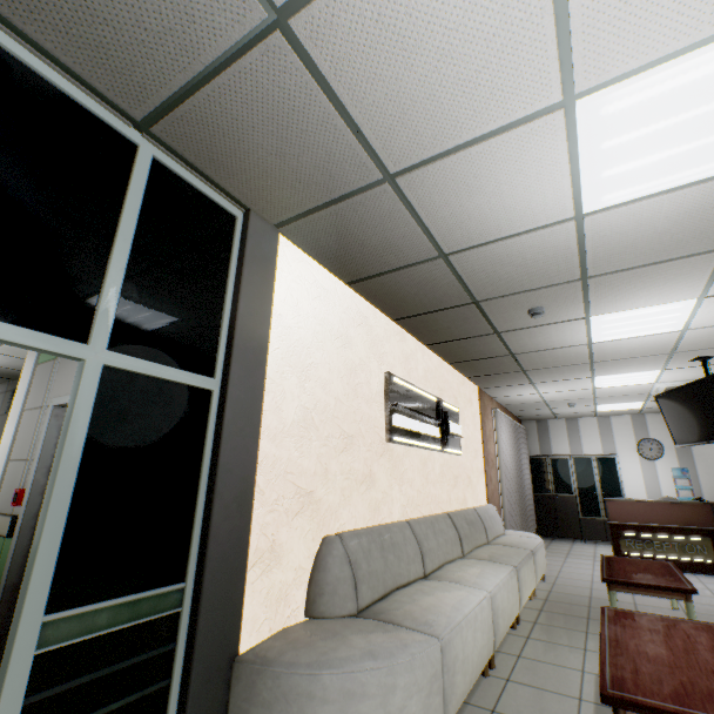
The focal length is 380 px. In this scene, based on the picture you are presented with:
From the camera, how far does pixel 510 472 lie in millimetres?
8423

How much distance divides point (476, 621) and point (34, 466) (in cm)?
393

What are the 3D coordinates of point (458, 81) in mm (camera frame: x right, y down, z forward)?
(483, -1304, 1773)

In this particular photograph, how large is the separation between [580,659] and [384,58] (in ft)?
15.5

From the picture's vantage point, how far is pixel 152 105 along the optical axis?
6.34ft

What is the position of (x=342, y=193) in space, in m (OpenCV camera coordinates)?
(-0.09, -1.08, 2.49)

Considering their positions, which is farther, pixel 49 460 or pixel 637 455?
pixel 637 455

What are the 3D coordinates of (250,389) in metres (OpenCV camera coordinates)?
(-0.68, 0.21, 2.42)

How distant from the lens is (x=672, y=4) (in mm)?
1462

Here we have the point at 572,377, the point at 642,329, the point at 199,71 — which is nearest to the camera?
the point at 199,71

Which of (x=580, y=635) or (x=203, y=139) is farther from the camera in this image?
(x=580, y=635)

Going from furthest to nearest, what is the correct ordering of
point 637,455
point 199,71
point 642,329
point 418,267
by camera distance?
point 637,455, point 642,329, point 418,267, point 199,71

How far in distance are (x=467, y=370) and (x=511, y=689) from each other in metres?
4.34

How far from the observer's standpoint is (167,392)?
2.05 m

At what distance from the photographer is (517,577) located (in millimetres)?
4179

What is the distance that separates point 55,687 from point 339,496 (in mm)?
1935

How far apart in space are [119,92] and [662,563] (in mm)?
7052

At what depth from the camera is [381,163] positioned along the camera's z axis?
7.43ft

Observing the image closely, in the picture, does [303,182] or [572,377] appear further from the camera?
[572,377]

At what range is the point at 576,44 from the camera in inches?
63.2

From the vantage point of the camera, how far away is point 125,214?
77.5 inches

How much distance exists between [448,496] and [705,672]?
3302 mm

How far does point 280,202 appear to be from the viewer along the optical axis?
8.49ft
